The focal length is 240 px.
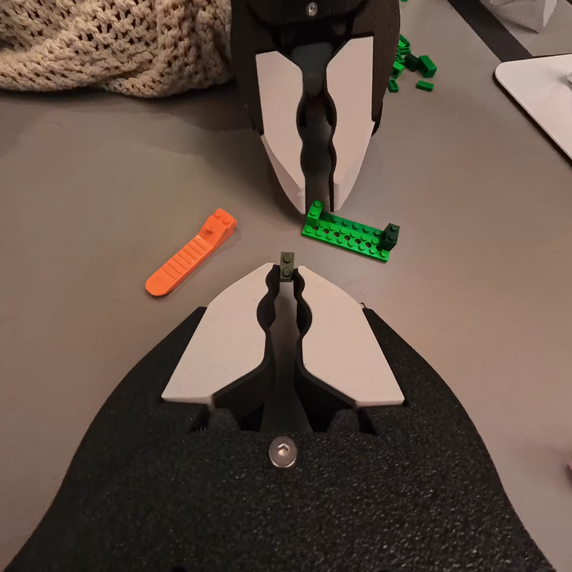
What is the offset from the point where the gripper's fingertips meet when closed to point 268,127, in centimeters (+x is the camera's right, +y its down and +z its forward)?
(-1.1, -8.8, 0.5)

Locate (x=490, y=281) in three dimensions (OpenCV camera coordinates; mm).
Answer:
(147, -3, 172)

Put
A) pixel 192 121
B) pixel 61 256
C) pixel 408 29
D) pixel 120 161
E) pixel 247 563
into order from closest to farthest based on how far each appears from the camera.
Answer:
pixel 247 563 < pixel 61 256 < pixel 120 161 < pixel 192 121 < pixel 408 29

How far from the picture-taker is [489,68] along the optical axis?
0.888ft

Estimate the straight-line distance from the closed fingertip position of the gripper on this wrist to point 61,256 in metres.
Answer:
0.150

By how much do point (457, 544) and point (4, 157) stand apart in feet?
1.040

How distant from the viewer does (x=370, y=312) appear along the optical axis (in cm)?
9.3

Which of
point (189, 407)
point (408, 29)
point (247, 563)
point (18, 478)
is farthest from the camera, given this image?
point (408, 29)

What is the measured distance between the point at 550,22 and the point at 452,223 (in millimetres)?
394

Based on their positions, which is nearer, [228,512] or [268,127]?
[228,512]

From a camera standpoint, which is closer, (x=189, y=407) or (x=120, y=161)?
(x=189, y=407)

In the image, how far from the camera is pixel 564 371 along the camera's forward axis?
15.2 cm

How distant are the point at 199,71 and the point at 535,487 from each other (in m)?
0.366

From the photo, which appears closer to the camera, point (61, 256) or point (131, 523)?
point (131, 523)

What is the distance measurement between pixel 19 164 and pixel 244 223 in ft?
0.588

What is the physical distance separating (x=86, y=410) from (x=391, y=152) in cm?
28.6

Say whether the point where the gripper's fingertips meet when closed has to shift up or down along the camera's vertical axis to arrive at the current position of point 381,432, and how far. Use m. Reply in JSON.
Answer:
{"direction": "down", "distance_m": 0.044}

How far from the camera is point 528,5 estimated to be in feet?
0.997

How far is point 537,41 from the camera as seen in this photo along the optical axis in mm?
299

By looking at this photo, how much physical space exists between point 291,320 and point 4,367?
0.533 feet

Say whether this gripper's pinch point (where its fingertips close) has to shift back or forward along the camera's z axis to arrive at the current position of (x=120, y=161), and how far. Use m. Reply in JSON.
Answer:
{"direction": "forward", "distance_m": 0.047}

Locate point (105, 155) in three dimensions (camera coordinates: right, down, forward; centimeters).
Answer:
(-14.4, -10.4, 19.2)

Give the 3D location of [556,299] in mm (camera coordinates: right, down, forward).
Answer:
(192, 10, 170)

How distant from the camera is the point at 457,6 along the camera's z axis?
31.9 centimetres

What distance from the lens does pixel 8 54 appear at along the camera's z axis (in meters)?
0.195

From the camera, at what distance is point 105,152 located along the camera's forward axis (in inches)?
7.60

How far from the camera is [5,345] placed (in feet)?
0.450
